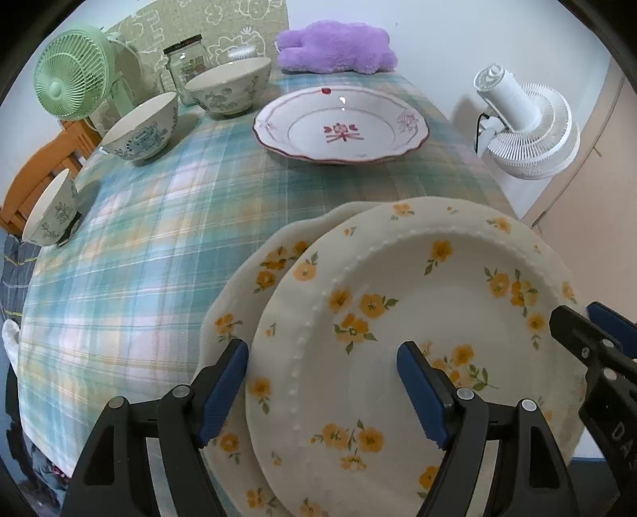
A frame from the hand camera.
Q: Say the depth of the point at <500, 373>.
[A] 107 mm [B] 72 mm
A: A
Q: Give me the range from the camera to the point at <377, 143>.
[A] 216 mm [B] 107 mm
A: A
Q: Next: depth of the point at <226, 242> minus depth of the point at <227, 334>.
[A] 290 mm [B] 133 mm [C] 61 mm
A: C
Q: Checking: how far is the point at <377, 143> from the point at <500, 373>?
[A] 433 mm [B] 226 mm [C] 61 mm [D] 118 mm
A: B
